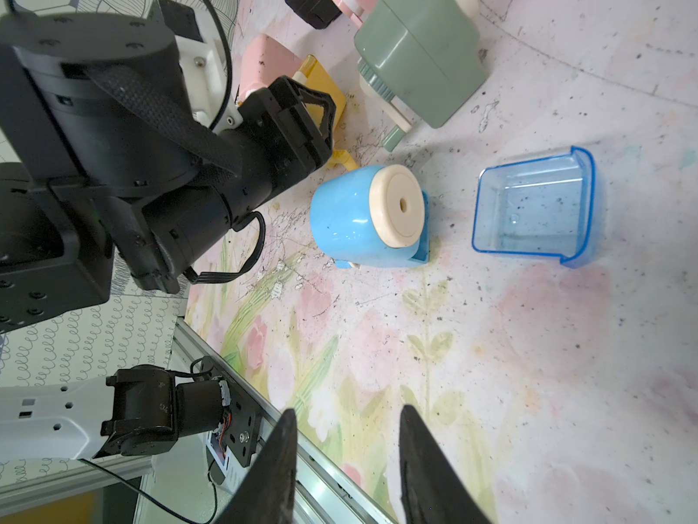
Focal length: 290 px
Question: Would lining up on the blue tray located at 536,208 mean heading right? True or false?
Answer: true

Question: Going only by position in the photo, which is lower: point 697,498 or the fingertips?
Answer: point 697,498

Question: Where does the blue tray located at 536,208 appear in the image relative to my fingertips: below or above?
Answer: above

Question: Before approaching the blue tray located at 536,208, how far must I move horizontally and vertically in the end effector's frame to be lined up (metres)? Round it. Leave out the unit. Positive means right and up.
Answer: [0.12, 0.03]

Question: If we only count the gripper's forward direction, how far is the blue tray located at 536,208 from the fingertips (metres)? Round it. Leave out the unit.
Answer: 0.12

